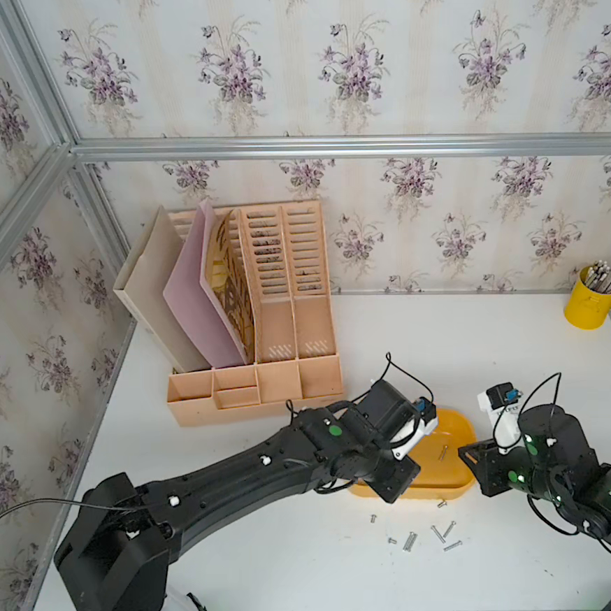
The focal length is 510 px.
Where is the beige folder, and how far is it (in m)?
(144, 281), 0.848 m
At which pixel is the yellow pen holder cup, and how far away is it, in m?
(587, 307), 1.115 m
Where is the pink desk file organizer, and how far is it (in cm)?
(267, 281), 116.4 cm
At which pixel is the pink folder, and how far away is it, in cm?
(217, 346), 97.4 cm
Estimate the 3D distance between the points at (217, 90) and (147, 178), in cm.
25.0
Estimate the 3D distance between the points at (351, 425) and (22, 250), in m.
0.661
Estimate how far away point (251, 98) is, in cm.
92.5
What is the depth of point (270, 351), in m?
1.121
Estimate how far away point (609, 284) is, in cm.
110.1
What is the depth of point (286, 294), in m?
1.202
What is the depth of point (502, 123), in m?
0.968
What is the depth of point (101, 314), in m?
1.112
